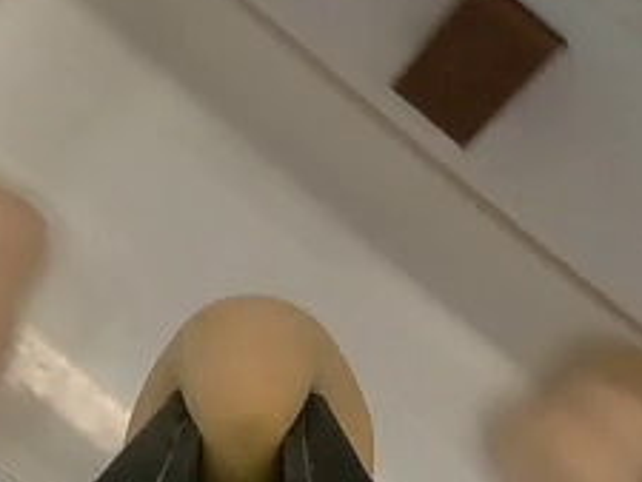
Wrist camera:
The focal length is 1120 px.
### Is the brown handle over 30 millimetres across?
nope

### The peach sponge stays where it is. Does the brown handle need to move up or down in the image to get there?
down

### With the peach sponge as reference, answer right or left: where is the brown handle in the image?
right

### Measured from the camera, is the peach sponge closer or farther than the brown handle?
closer

